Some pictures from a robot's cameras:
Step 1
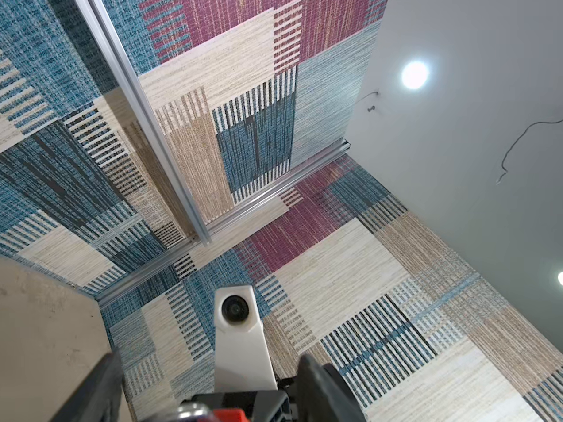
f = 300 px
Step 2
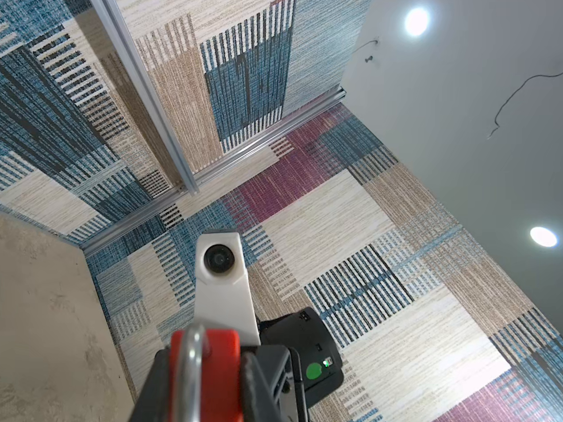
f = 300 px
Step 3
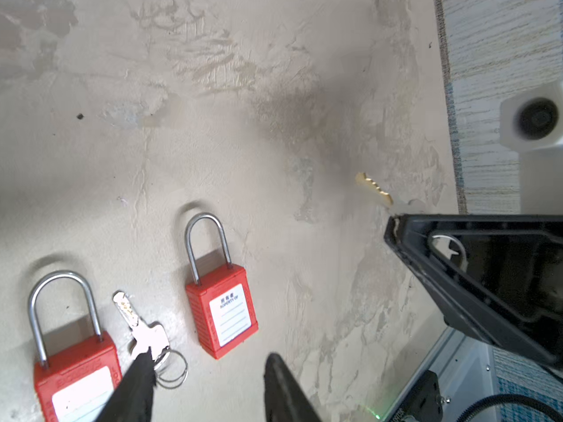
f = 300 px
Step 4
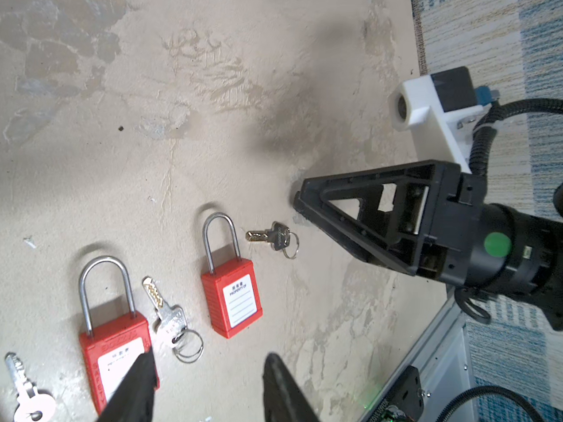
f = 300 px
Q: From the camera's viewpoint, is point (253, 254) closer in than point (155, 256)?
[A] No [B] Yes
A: [A]
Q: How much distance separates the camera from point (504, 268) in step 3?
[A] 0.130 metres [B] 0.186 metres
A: [B]
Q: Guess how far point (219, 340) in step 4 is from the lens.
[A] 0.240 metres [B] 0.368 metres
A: [A]
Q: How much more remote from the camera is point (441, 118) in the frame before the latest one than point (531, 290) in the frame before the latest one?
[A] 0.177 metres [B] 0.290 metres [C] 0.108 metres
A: [B]
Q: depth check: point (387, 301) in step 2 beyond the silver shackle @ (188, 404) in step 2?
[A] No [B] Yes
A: [B]
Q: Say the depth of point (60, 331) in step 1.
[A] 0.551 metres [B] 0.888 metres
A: [A]
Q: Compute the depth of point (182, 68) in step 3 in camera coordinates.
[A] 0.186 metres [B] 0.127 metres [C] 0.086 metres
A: [A]
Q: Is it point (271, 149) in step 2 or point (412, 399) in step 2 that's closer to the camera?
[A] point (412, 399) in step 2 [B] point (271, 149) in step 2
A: [A]
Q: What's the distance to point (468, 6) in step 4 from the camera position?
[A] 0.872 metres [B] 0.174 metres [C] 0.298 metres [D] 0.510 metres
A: [D]
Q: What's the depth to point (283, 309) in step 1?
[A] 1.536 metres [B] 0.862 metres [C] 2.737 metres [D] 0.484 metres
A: [B]
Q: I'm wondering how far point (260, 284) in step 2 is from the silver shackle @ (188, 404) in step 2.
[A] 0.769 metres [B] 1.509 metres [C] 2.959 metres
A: [A]
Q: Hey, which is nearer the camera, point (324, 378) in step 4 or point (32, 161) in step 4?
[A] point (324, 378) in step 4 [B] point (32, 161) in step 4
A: [B]
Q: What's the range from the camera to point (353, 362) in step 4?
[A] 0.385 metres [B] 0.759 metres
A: [A]
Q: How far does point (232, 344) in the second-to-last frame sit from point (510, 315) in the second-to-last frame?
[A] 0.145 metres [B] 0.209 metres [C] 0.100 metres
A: [A]
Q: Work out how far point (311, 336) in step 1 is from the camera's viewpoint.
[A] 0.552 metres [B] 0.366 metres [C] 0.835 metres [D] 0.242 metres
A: [C]
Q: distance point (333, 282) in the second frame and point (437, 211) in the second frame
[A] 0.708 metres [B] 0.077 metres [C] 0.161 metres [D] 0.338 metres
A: [D]
